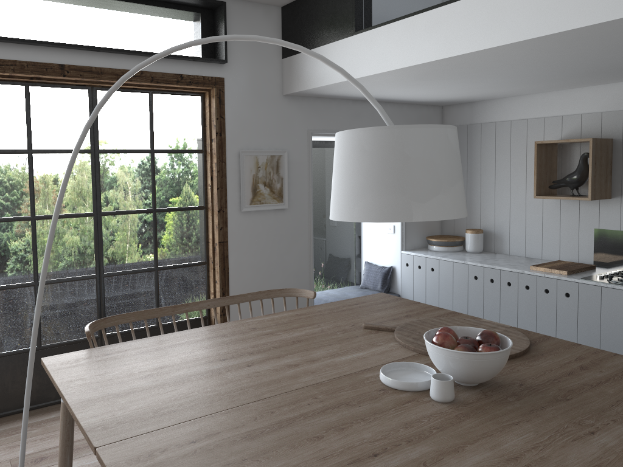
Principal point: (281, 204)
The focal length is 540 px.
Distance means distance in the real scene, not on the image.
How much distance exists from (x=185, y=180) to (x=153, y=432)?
2576 millimetres

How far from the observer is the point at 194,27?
4.03 metres

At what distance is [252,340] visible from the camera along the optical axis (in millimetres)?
2547

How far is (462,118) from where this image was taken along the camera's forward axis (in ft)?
17.0

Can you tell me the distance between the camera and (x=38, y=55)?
334 cm

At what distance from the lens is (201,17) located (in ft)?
13.3

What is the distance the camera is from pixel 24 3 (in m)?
3.39

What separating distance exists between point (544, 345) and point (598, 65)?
187 cm

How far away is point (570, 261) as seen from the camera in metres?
4.35

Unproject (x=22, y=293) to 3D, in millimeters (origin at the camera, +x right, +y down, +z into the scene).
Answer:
(-1669, 575, 3486)

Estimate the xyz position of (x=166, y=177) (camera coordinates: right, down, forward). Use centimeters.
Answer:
(-85, -20, 398)

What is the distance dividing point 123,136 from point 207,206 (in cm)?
83

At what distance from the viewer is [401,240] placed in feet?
16.9

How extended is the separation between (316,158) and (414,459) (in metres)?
3.97

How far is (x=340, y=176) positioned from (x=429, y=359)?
39.8 inches

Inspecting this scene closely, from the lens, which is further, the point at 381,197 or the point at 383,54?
the point at 383,54

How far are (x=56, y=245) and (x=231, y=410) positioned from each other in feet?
7.40

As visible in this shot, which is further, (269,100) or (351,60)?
(269,100)

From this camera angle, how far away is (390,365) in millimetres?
2128

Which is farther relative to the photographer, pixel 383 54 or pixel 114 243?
pixel 114 243

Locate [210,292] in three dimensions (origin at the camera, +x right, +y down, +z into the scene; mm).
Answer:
(-542, 688, 4195)

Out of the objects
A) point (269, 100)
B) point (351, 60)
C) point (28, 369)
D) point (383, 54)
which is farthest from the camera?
point (269, 100)

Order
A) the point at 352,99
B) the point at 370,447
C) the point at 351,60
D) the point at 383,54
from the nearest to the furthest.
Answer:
the point at 370,447 → the point at 383,54 → the point at 351,60 → the point at 352,99
